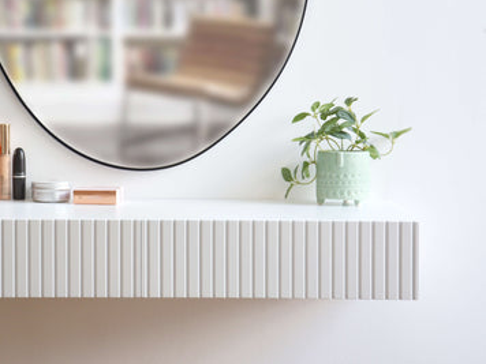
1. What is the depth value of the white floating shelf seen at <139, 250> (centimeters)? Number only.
160.6
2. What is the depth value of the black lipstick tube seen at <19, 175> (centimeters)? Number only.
176.3
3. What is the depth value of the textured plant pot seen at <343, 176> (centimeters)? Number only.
170.3
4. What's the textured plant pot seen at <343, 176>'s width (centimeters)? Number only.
7.9
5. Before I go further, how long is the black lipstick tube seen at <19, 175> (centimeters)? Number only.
7.6
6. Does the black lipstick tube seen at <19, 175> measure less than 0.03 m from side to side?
yes
